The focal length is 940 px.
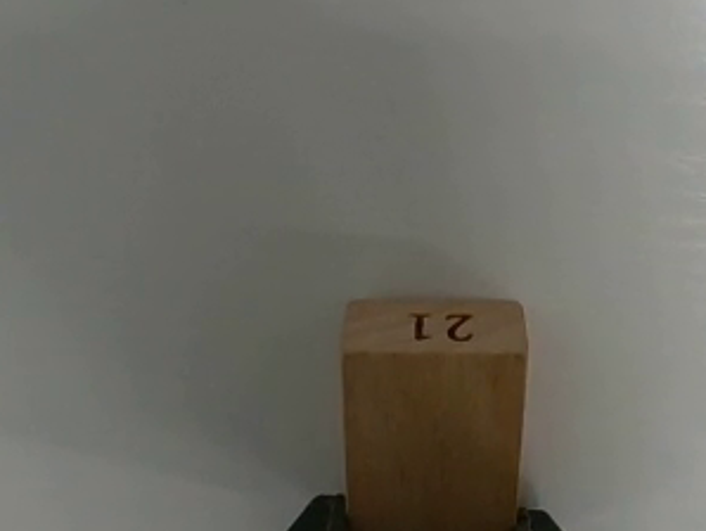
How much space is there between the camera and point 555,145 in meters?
0.118

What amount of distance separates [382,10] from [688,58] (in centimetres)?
3.7

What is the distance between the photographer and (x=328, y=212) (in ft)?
0.419

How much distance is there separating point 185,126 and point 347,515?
5.7cm

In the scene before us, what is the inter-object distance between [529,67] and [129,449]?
0.286 feet

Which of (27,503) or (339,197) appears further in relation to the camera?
(27,503)

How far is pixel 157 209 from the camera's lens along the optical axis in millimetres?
133

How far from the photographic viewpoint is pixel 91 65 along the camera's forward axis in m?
0.126

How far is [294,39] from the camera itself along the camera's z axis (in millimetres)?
119

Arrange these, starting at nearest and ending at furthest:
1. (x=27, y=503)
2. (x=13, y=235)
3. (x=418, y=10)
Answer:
1. (x=418, y=10)
2. (x=13, y=235)
3. (x=27, y=503)

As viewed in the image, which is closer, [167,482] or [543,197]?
[543,197]

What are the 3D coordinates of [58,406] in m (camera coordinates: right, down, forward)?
(-0.047, 0.023, 0.152)

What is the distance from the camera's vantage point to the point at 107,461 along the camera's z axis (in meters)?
0.154

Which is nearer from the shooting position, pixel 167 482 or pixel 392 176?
pixel 392 176

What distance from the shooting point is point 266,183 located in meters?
0.128

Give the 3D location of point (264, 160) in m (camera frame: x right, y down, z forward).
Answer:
(-0.011, -0.014, 0.127)

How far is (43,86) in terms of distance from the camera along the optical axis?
0.422 feet

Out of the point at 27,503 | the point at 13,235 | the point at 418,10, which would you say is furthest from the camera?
the point at 27,503

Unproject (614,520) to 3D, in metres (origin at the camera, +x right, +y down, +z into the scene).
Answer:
(0.041, 0.040, 0.140)

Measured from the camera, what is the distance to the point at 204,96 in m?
0.125

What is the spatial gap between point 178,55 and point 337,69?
20 mm

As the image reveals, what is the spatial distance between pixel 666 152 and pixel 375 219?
39 millimetres
